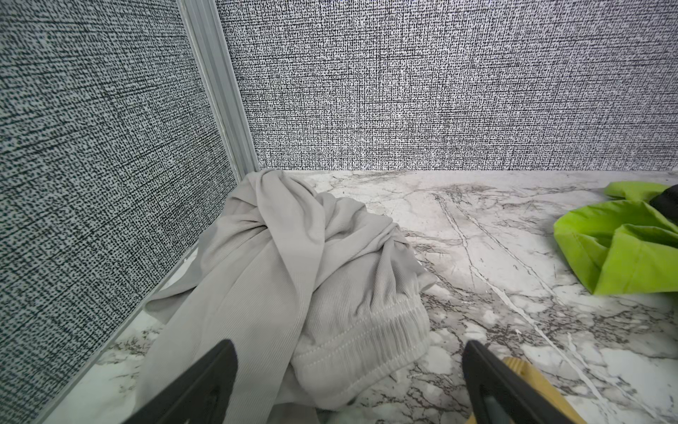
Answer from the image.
Report the depth value at the surface at (291, 205). [millimetres] No need to be exact.
182 mm.
Work out how far the surface at (400, 292) is from the camera's viewpoint. [millimetres] No need to be exact.
167 mm.
What's the z-distance of the surface at (71, 171) from the camera? [millimetres] No need to be exact.
246 mm.
depth of the surface at (132, 175)
[millimetres] No need to be exact.
304 mm.
Looking at this photo, what's the depth of the surface at (325, 119)? [millimetres] No need to be exact.
479 mm.
